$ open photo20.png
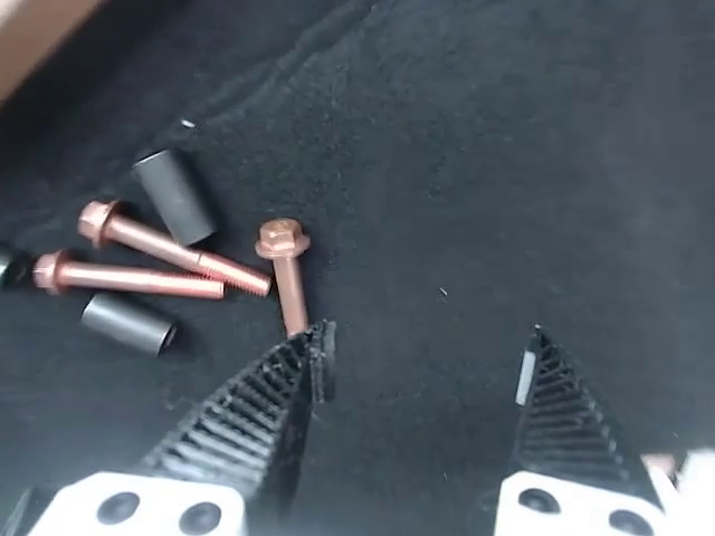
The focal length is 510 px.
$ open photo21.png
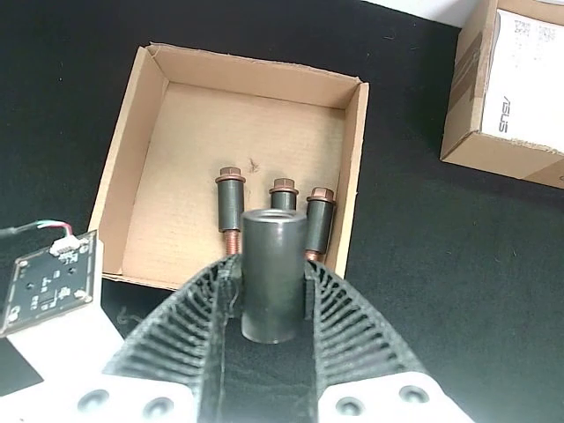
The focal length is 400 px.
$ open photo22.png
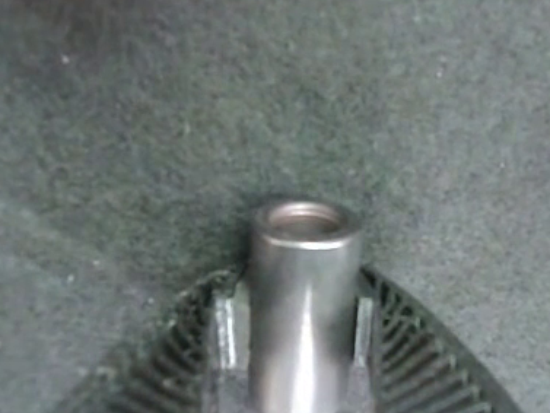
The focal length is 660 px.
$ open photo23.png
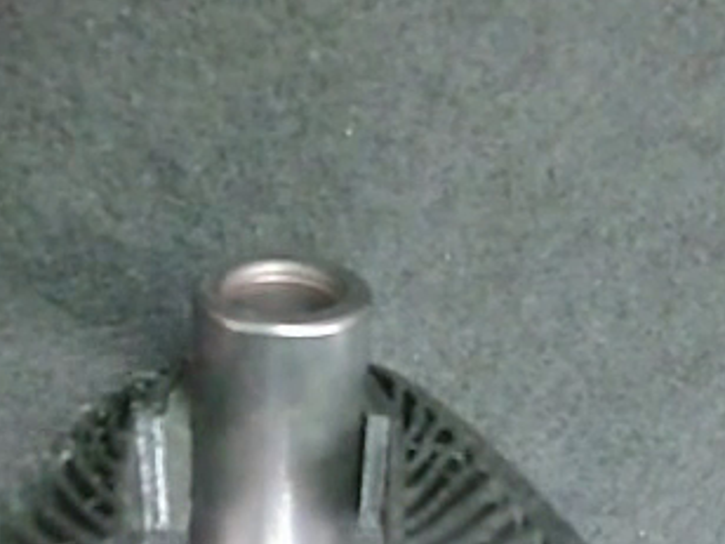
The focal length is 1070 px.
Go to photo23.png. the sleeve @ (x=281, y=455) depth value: 5 in.
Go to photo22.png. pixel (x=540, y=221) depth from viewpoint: 5 in.
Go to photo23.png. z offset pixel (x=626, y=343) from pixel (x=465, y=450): 2 in.
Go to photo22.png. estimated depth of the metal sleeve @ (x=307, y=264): 4 in.
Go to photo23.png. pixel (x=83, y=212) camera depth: 5 in.
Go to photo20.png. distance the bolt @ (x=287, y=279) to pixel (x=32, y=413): 6 in.
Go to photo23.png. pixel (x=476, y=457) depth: 4 in.
